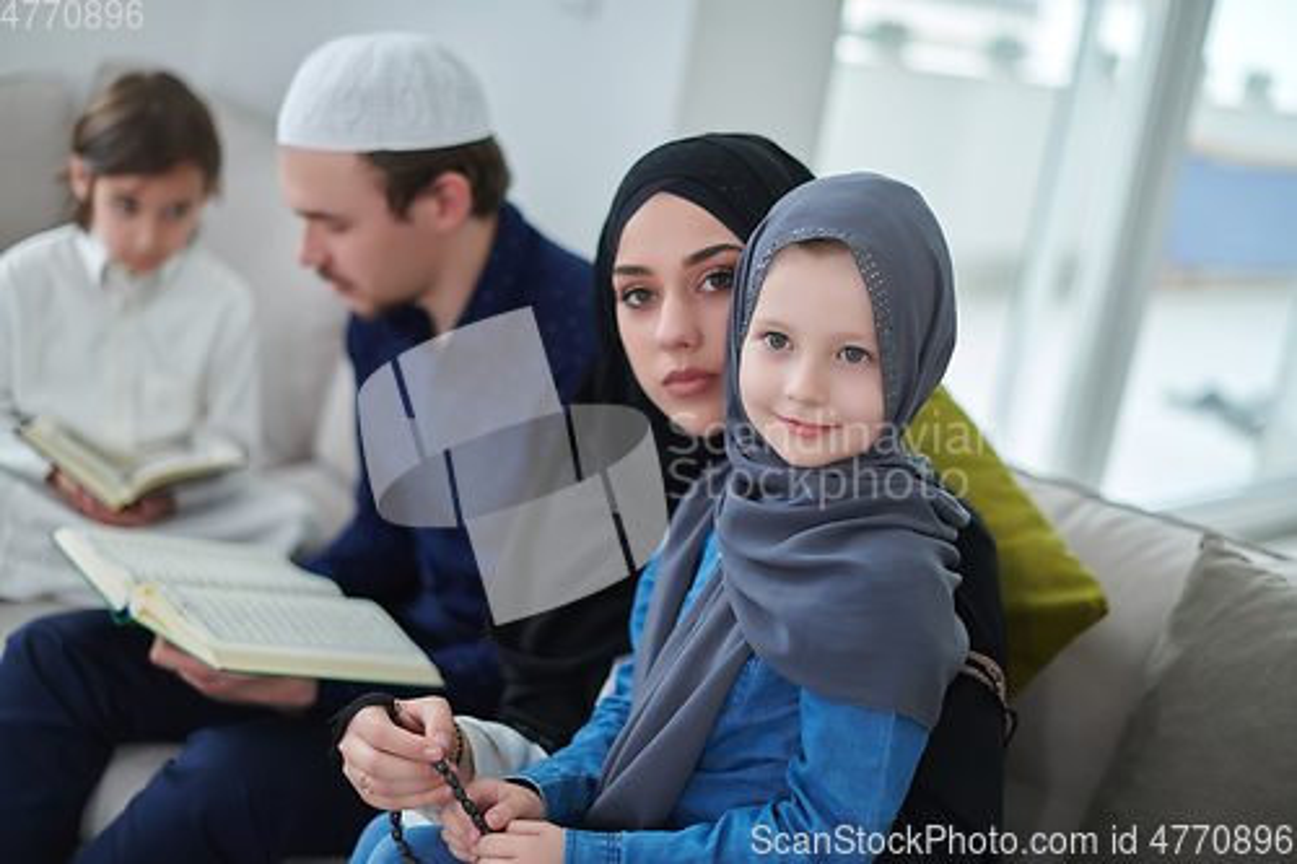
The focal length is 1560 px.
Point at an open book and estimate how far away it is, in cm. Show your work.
Location: (247, 605)
Opposite edges: (55, 538), (439, 673)
Size in the image = sqrt((439 - 55)**2 + (673 - 538)**2) = 407 px
Actual size ~ 34.5 cm
Distance = focal length * actual size / size in the image = 1560 * 34.5 / 407 = 132.2 cm
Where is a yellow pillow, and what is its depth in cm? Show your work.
Location: (1018, 538)
Opposite edges: (935, 393), (1067, 644)
Size in the image = sqrt((1067 - 935)**2 + (644 - 393)**2) = 284 px
Actual size ~ 22.5 cm
Distance = focal length * actual size / size in the image = 1560 * 22.5 / 284 = 123.6 cm
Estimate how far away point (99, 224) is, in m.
1.504
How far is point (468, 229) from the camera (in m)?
1.489
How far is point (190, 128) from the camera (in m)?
1.564
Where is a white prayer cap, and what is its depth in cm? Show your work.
Location: (382, 97)
Opposite edges: (284, 99), (483, 94)
Size in the image = sqrt((483 - 284)**2 + (99 - 94)**2) = 199 px
Actual size ~ 18.3 cm
Distance = focal length * actual size / size in the image = 1560 * 18.3 / 199 = 143.5 cm
